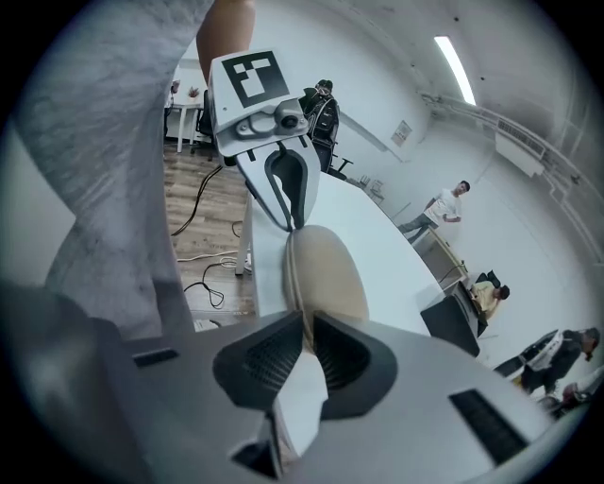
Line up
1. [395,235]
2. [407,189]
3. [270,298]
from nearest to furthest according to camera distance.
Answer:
1. [270,298]
2. [395,235]
3. [407,189]

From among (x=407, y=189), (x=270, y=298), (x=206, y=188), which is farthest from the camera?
(x=407, y=189)

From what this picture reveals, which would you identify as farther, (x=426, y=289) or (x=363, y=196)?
(x=363, y=196)

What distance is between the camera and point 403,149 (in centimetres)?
284.1

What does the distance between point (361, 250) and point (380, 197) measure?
150.64 inches

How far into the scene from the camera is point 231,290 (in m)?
0.814

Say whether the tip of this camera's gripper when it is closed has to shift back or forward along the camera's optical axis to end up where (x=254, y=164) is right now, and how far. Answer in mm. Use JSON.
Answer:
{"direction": "forward", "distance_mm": 27}

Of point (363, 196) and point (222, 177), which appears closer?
point (363, 196)

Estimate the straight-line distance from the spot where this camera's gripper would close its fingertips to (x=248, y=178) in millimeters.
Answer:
132

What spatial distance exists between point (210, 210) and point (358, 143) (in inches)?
120.98

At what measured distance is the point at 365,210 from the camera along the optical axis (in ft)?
1.719

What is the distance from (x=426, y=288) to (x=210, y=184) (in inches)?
76.54

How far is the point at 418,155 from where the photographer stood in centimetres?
271.5

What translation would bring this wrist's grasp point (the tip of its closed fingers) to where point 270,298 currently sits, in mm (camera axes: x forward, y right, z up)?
(37, -31, -8)

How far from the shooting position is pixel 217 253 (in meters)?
0.929

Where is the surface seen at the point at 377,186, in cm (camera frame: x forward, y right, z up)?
(341.9, 188.5, 143.0)

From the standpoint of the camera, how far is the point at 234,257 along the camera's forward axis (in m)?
0.975

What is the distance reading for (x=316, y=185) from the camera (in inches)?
6.68

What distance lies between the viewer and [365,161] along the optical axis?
2983 mm

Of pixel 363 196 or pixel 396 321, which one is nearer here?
pixel 396 321

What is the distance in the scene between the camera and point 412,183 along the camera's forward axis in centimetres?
288.1

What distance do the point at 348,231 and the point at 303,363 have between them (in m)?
0.290

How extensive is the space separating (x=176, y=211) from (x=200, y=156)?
4.486 ft

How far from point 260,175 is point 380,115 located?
11.770 feet

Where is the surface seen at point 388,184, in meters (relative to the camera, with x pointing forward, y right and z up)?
(3.412, 2.206, 1.512)

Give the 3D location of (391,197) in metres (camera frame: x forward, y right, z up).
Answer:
(3.346, 2.216, 1.146)

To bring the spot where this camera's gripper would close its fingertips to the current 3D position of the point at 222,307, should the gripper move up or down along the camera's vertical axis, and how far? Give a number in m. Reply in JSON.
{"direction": "down", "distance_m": 0.338}
